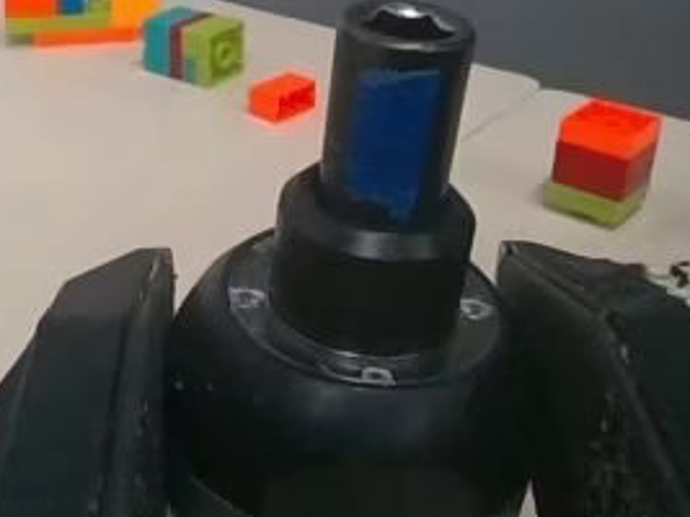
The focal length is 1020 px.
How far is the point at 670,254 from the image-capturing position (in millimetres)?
416

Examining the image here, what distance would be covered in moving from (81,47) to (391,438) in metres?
0.565

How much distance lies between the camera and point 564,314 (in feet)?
0.269

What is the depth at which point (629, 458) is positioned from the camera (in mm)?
71

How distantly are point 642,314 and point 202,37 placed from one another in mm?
497

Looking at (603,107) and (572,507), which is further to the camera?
(603,107)

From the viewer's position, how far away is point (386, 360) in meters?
0.084

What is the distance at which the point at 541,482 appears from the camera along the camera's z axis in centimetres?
8.8

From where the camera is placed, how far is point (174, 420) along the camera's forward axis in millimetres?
87

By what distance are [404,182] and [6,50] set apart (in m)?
0.571

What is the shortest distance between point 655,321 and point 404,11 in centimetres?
3.0

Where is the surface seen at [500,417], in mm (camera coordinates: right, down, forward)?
(13, 13, 87)

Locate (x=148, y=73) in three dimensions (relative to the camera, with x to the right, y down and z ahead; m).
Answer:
(-0.112, -0.106, 0.572)

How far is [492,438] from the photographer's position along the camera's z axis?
0.281 feet

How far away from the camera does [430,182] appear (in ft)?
0.262

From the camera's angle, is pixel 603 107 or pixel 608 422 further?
pixel 603 107

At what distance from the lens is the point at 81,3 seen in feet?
1.997

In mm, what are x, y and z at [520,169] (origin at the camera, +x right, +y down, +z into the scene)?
(80, -42, 478)

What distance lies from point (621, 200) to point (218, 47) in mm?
241
